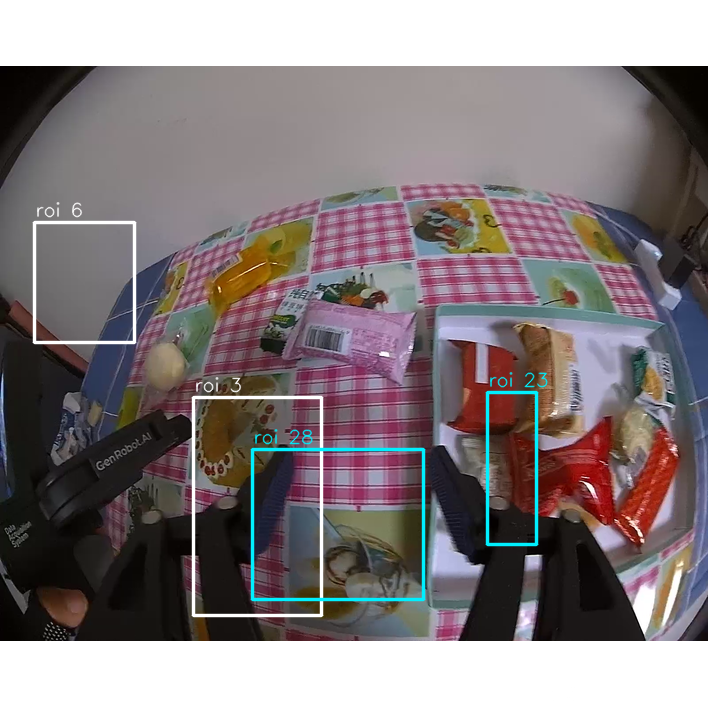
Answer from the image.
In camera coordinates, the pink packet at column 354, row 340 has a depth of 0.214 m.
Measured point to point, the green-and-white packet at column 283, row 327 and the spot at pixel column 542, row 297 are 0.268 m apart.
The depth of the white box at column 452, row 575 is 0.153 m.
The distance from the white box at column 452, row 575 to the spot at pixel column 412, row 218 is 0.386 m.
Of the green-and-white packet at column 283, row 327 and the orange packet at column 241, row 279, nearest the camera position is the green-and-white packet.
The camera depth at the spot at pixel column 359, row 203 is 0.339 m.
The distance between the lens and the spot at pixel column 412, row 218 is 0.307 m.
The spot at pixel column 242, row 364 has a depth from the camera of 0.274 m.
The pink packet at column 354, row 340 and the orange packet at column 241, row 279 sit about 0.181 m from each other.
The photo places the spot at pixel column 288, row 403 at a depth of 0.243 m.
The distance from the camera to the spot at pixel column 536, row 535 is 0.060 m.
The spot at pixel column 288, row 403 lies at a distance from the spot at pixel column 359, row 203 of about 0.300 m.
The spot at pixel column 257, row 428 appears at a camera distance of 0.239 m.
